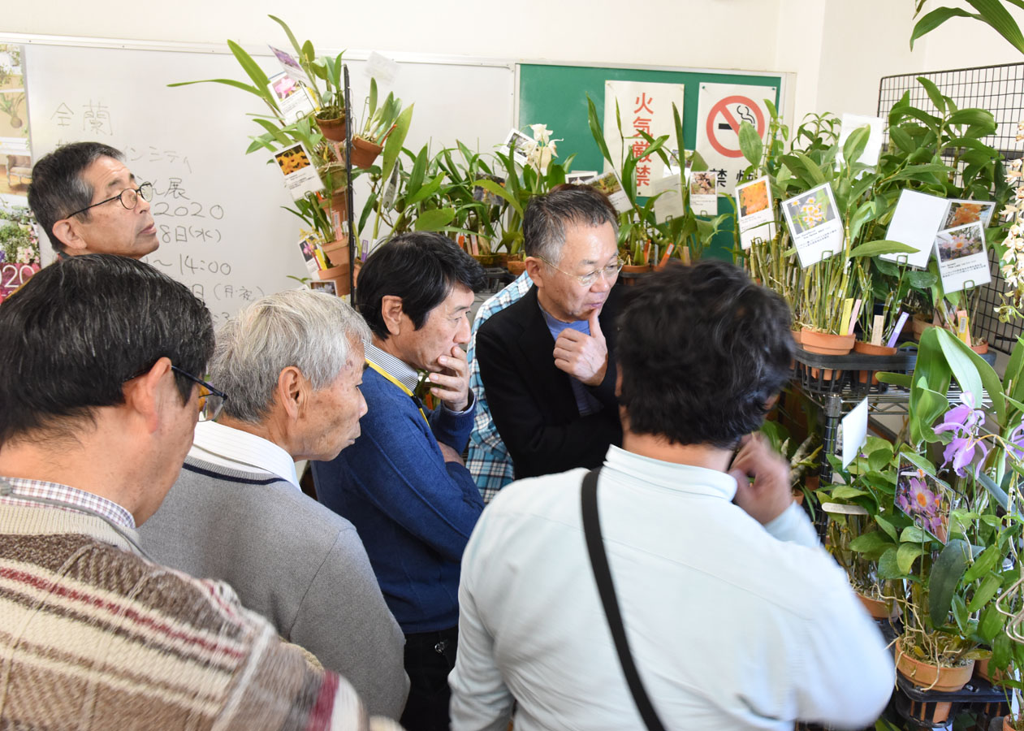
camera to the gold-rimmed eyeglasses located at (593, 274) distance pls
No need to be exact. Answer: 6 feet
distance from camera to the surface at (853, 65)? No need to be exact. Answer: 9 feet
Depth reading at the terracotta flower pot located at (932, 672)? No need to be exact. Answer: 5 feet
